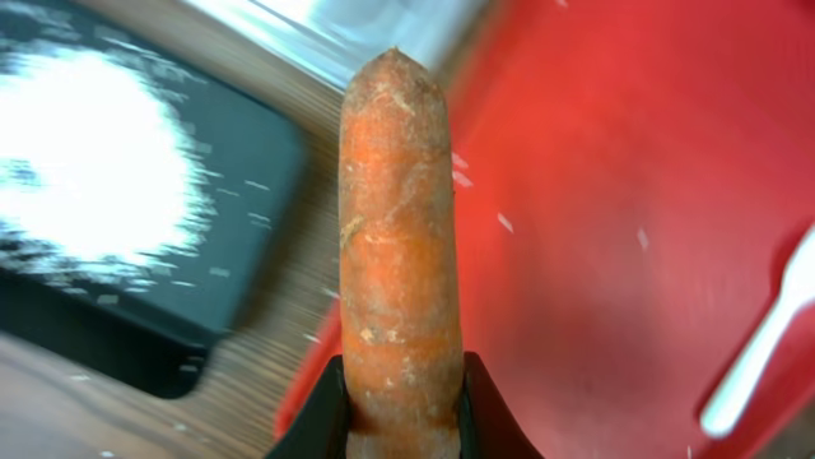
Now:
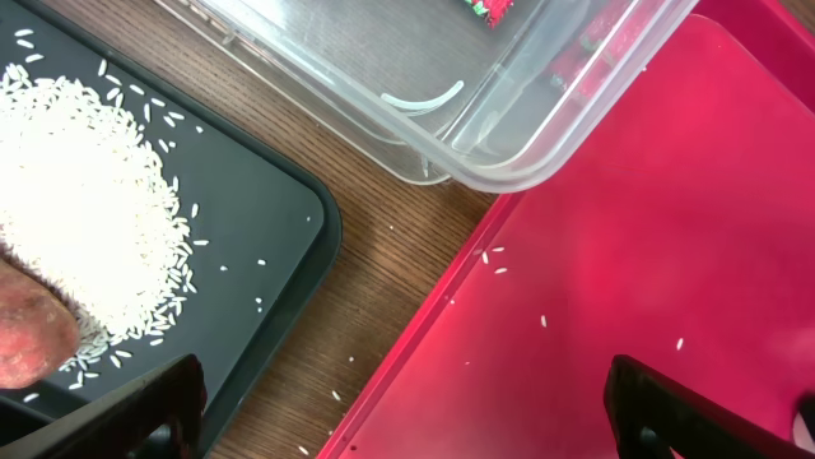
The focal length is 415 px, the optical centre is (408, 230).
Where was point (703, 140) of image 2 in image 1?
[655, 38]
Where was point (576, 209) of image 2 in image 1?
[528, 118]
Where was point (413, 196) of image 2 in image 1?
hidden
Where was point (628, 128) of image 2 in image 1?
[574, 34]
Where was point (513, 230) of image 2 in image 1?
[470, 142]
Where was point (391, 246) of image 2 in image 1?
hidden
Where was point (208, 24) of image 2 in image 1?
out of view
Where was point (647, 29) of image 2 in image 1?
out of view
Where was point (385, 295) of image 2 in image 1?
hidden
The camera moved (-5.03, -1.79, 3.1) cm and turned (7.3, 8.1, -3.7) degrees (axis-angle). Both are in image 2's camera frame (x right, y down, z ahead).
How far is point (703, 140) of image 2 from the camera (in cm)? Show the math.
Match in image 1: (655, 38)
Lens distortion: small
With the camera's turn undone = (655, 38) rotated by (-7.3, -8.1, 3.7) degrees = (581, 122)
Disparity in x = 581 - 703 = -122 px
Pixels from centre = 581 - 408 = 173 px
Depth = (focal length · move right - pixels from centre · move ahead) / disparity = (415 · (-5.03) - 173 · 3.1) / (-122) = (-2087.45 - 536.3) / (-122) = -2623.75 / (-122) = 21.5 cm
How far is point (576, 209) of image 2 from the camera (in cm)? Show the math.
Match in image 1: (528, 118)
Lens distortion: small
With the camera's turn undone = (528, 118) rotated by (-7.3, -8.1, 3.7) degrees = (469, 181)
Disparity in x = 469 - 576 = -107 px
Pixels from centre = 469 - 408 = 61 px
Depth = (focal length · move right - pixels from centre · move ahead) / disparity = (415 · (-5.03) - 61 · 3.1) / (-107) = (-2087.45 - 189.1) / (-107) = -2276.55 / (-107) = 21.3 cm
